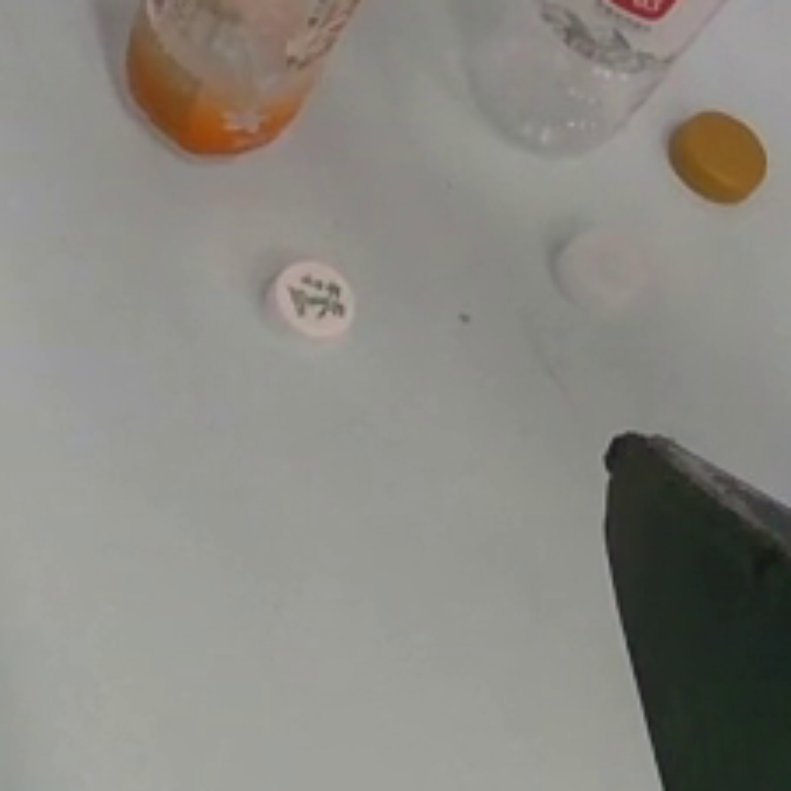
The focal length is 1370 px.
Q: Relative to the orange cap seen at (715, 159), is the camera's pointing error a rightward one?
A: no
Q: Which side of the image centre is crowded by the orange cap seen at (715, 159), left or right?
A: right
